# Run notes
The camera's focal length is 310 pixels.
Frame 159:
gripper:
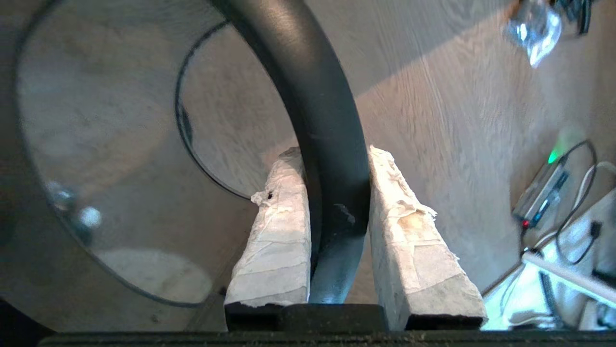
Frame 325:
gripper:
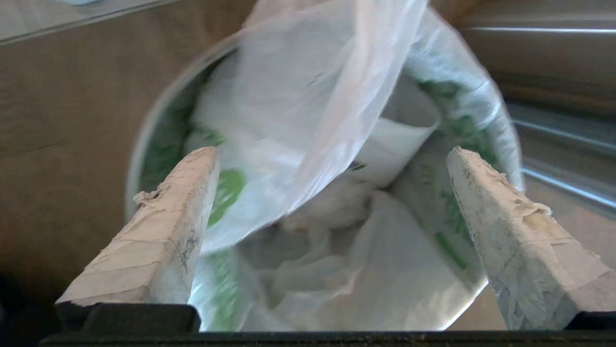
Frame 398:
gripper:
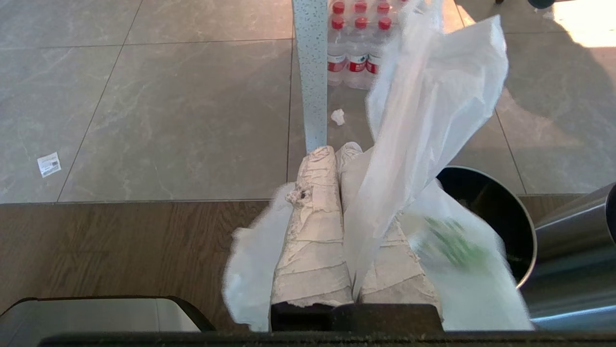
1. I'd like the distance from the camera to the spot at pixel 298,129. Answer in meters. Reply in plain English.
About 0.907 metres.
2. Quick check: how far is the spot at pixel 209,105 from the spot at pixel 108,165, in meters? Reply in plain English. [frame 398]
approx 0.334 metres
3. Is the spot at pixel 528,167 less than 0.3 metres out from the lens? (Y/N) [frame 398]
N
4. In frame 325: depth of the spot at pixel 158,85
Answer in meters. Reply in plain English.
The camera is 0.408 metres from the spot at pixel 158,85.
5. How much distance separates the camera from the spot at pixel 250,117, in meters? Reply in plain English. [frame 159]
0.733 metres, roughly.
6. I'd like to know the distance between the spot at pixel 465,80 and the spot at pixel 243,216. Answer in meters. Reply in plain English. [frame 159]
They're about 0.721 metres apart.
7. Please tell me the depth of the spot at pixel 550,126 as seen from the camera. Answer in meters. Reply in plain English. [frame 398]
It's 0.906 metres away.
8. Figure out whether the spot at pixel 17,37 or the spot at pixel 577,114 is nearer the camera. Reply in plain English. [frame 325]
The spot at pixel 577,114, by the look of it.
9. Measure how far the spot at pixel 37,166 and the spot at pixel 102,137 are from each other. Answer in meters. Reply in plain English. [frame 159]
approx 0.135 metres
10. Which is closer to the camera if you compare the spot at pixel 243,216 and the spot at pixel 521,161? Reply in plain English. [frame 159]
Looks like the spot at pixel 243,216.
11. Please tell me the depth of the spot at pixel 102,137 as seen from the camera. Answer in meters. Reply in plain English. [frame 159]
The spot at pixel 102,137 sits about 0.669 metres away.
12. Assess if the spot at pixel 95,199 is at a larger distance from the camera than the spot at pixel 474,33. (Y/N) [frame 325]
Y
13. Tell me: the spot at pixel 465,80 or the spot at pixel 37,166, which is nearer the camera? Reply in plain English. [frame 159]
The spot at pixel 37,166.
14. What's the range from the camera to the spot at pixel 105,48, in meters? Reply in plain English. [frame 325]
That's 0.386 metres.
